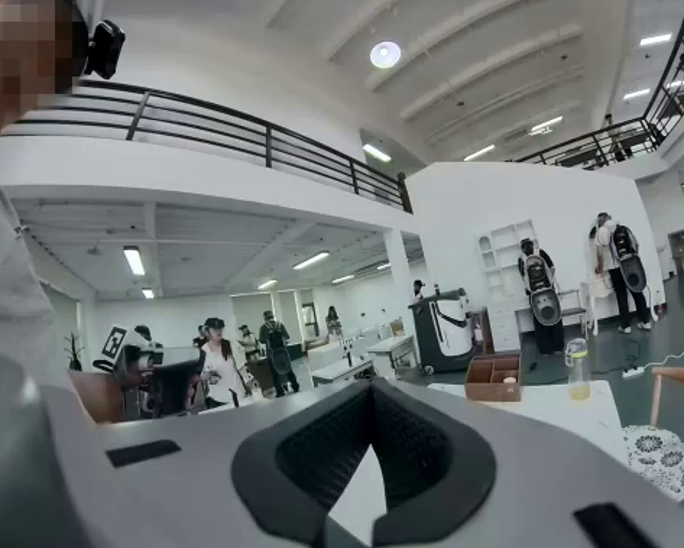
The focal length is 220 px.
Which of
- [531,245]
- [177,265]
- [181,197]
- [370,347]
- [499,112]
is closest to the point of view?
[181,197]

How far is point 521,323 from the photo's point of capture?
2841mm

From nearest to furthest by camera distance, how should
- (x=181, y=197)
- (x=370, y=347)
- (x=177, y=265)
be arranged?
1. (x=181, y=197)
2. (x=370, y=347)
3. (x=177, y=265)

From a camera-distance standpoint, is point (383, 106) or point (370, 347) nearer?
point (370, 347)

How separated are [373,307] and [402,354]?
4893 mm

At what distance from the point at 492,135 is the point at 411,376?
7.790 metres

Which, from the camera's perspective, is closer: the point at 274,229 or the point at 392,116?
the point at 274,229

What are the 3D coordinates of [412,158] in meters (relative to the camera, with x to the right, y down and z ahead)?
(1.946, -3.319, 5.568)

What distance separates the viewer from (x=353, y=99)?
408.0 cm

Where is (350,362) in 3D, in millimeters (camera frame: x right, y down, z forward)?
(85, 1007, 2395)

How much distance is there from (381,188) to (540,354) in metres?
3.704

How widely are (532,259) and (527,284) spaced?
31.8 cm

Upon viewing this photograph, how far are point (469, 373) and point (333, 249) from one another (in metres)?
4.448

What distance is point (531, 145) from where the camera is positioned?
17.045 feet

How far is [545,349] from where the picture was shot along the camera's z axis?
6.295 ft

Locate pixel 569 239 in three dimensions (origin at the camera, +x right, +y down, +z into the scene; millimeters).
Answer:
(3271, -525, 2170)

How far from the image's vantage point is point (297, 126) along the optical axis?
10.121ft

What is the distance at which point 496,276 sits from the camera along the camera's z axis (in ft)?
9.975

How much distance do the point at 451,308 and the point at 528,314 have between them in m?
1.618

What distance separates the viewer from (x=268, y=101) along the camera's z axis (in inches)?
110.18

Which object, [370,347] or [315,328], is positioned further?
[315,328]

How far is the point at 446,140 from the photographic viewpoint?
622.5 cm

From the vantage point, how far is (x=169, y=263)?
3.745 m
